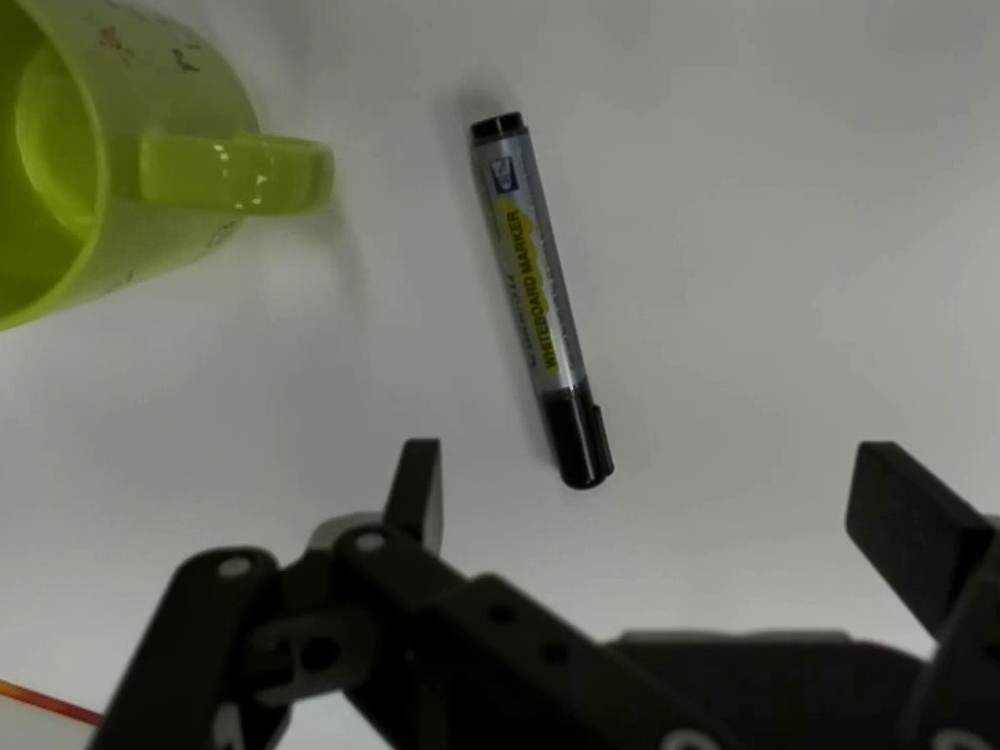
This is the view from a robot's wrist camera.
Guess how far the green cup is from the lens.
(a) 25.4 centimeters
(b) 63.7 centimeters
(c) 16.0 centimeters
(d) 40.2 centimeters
a
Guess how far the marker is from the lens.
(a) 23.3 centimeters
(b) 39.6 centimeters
a
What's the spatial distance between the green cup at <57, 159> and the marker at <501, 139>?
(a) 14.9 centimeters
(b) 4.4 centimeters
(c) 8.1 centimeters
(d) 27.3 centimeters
a
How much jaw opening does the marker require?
1.8 centimeters
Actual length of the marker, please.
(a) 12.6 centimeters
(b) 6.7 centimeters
a
